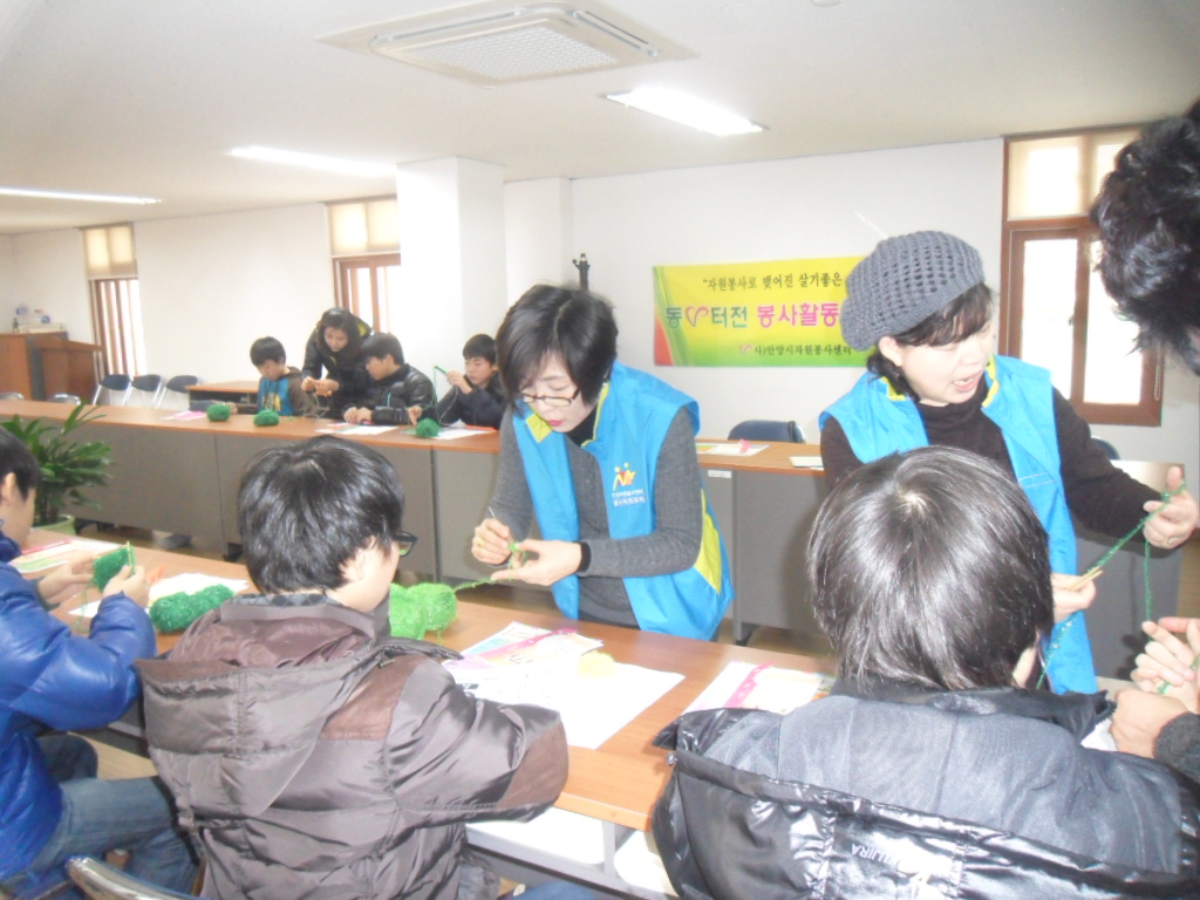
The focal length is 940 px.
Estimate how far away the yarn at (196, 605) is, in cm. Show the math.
Endpoints: (150, 620), (234, 595)
Real span ≈ 18.0 cm
Apparent span = √((234 - 150)² + (620 - 595)²) = 88 px
Depth = focal length × real span / apparent span = 940 × 18.0 / 88 = 192.3 cm
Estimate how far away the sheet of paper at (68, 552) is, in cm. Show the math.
Endpoints: (17, 569), (117, 543)
Real span ≈ 27.9 cm
Apparent span = √((117 - 17)² + (569 - 543)²) = 103 px
Depth = focal length × real span / apparent span = 940 × 27.9 / 103 = 254.6 cm
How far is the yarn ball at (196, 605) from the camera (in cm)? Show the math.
Endpoints: (151, 620), (234, 595)
Real span ≈ 17.9 cm
Apparent span = √((234 - 151)² + (620 - 595)²) = 87 px
Depth = focal length × real span / apparent span = 940 × 17.9 / 87 = 193.4 cm
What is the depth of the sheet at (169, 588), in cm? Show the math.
Endpoints: (68, 611), (249, 581)
Real span ≈ 41.8 cm
Apparent span = √((249 - 68)² + (611 - 581)²) = 183 px
Depth = focal length × real span / apparent span = 940 × 41.8 / 183 = 214.7 cm
